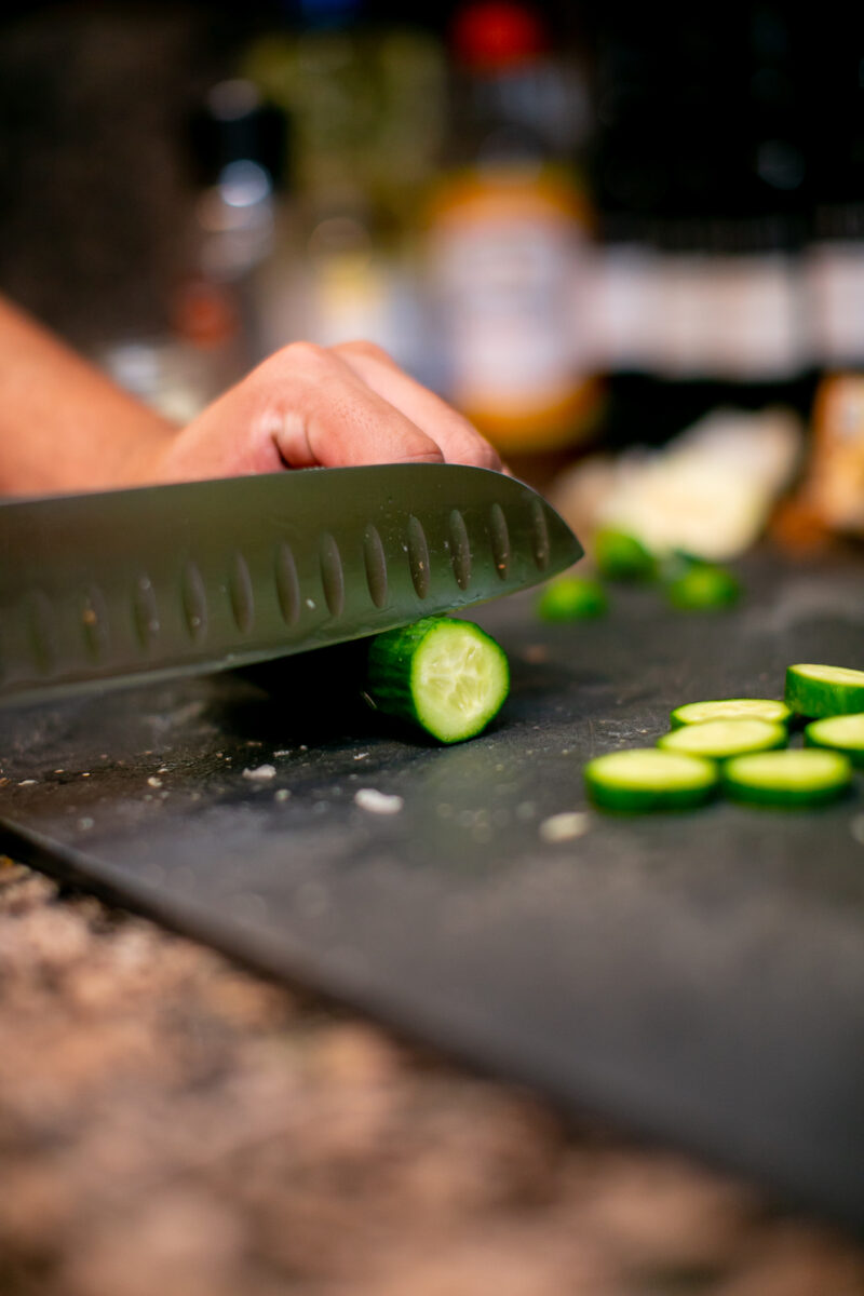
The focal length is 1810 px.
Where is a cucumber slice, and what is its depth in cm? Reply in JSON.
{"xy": [437, 676], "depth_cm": 46.3}
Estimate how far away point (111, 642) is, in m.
0.434
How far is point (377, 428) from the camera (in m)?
0.484
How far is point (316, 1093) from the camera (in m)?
0.339
